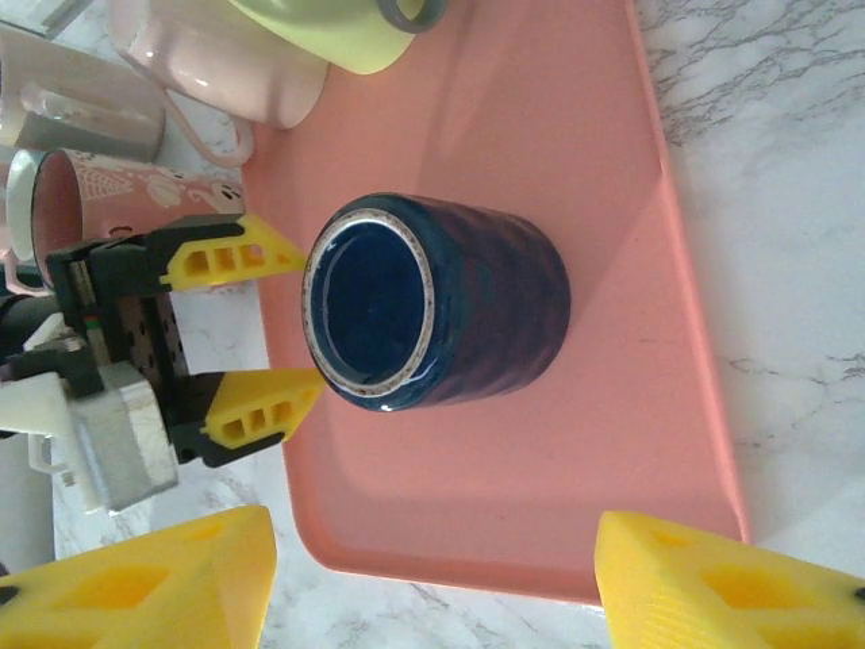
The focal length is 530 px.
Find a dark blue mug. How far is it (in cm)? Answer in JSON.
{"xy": [437, 300], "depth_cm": 17.7}
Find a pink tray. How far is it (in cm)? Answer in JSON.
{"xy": [518, 108], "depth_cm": 24.8}
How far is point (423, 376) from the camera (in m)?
0.183
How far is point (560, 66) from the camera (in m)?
0.235
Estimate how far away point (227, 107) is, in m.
0.318
